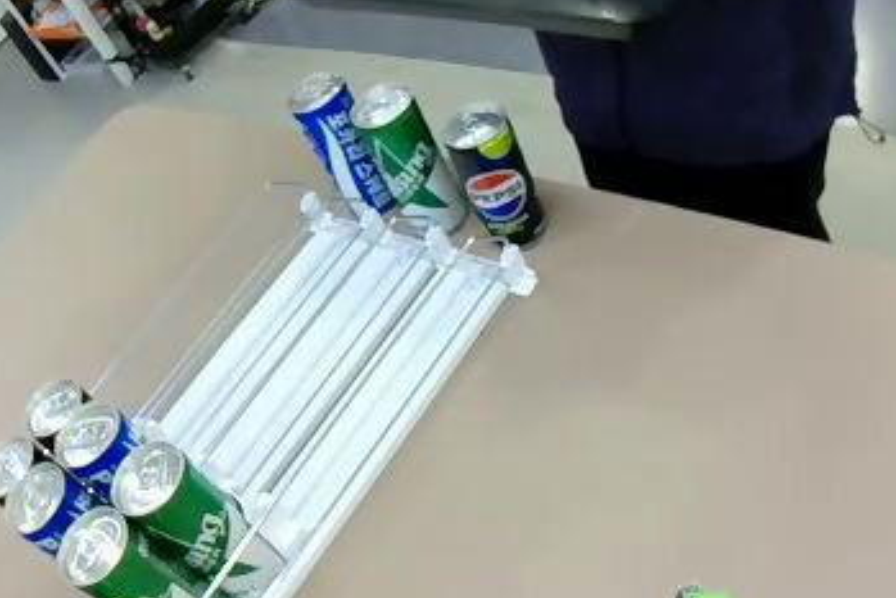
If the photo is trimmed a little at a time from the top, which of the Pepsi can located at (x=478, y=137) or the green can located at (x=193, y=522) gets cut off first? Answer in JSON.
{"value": "the Pepsi can"}
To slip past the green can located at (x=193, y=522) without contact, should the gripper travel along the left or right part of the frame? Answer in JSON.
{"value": "right"}
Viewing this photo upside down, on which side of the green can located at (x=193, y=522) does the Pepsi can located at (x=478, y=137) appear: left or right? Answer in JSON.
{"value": "left"}
